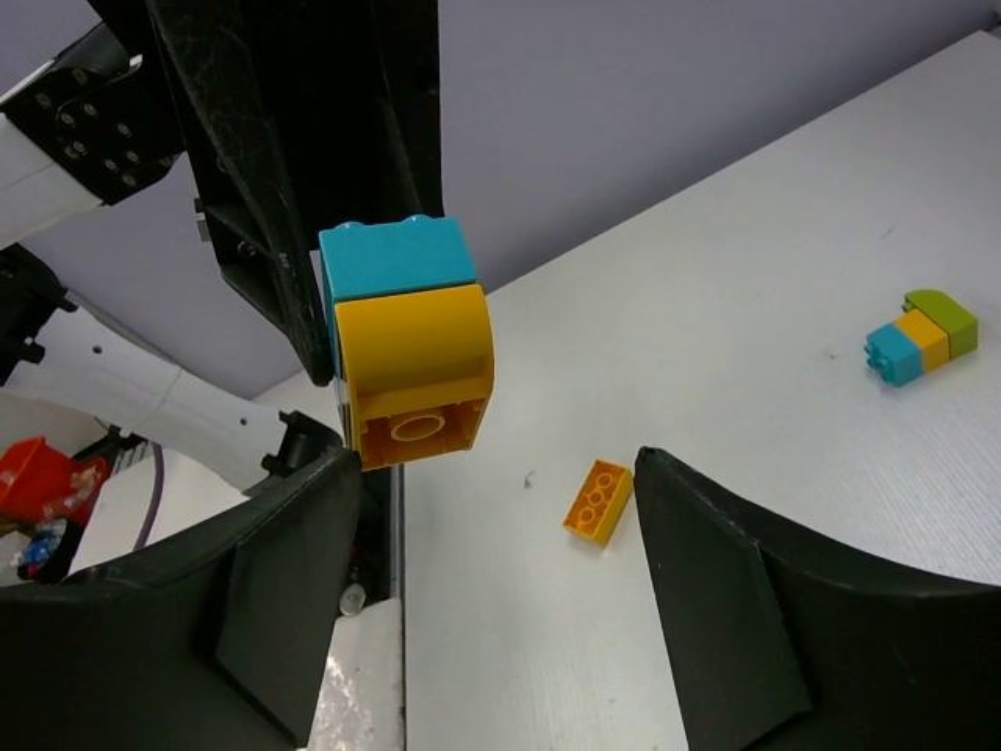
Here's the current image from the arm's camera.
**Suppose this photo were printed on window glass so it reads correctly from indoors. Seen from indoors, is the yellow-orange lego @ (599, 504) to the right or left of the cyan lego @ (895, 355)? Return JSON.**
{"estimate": "left"}

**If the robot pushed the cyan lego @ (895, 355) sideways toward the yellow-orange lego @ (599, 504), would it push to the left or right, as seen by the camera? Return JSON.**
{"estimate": "left"}

